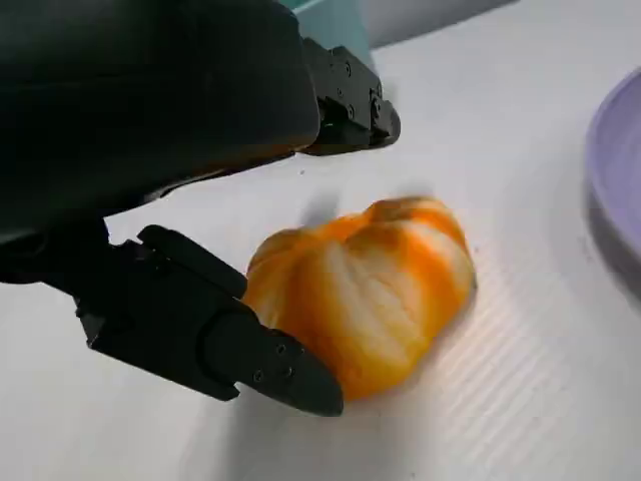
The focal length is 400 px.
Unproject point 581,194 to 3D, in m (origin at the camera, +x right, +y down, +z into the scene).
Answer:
(0.116, -0.022, 0.178)

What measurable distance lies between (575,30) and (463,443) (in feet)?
0.933

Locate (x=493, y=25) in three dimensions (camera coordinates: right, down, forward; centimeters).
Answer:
(14.0, -18.2, 32.6)

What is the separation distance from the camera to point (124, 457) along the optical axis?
0.192 m

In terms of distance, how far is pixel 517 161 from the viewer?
8.24 inches

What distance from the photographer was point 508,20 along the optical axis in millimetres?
322

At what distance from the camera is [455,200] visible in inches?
8.27

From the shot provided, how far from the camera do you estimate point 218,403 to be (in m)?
0.189

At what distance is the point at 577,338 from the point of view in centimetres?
13.9

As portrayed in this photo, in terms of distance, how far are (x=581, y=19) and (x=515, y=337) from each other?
0.843ft

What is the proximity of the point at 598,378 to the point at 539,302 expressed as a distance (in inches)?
1.33

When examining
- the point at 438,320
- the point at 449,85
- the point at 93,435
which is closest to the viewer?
the point at 438,320

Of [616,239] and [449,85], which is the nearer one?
[616,239]

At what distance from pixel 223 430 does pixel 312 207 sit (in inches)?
5.56

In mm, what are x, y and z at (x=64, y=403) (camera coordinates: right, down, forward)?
(-161, 100, 240)

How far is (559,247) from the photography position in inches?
6.52

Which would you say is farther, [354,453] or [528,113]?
[528,113]

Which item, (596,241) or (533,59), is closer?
(596,241)

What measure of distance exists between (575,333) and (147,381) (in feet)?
0.694

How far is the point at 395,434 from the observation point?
14.4cm

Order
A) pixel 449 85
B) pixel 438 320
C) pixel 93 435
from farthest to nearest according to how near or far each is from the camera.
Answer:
1. pixel 449 85
2. pixel 93 435
3. pixel 438 320

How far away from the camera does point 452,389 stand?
0.146 metres

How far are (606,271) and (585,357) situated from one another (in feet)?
0.124
